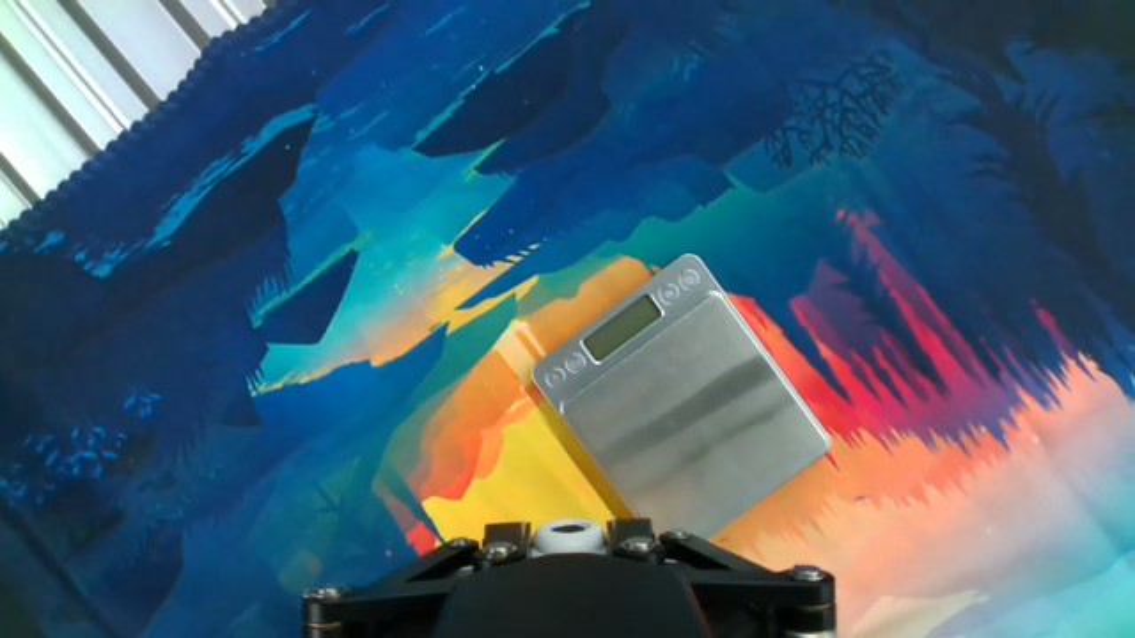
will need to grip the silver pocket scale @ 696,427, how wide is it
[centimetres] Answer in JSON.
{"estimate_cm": 10.7}
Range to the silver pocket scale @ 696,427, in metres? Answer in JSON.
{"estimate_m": 0.419}
